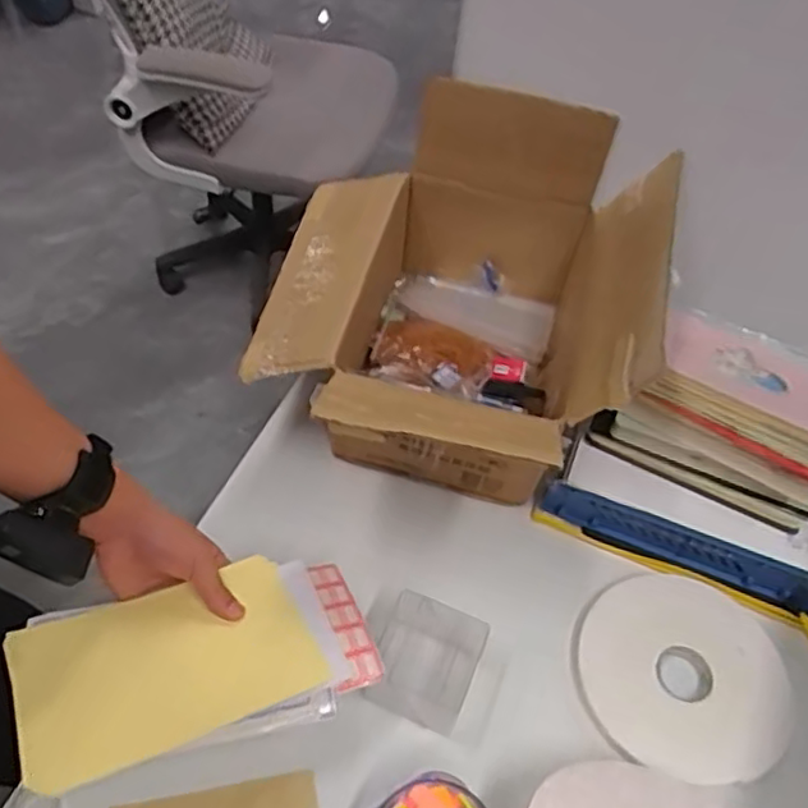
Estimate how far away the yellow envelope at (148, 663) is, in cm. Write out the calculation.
Endpoints: (15, 719), (304, 611)
Actual span ≈ 22.8 cm
Apparent span = √((304 - 15)² + (719 - 611)²) = 309 px
Focal length ≈ 760 px
Depth = focal length × actual span / apparent span = 760 × 22.8 / 309 = 56.1 cm
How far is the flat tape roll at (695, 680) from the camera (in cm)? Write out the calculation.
Endpoints: (575, 680), (789, 680)
Actual span ≈ 18.6 cm
Apparent span = 789 - 575 = 214 px
Depth = focal length × actual span / apparent span = 760 × 18.6 / 214 = 66.1 cm
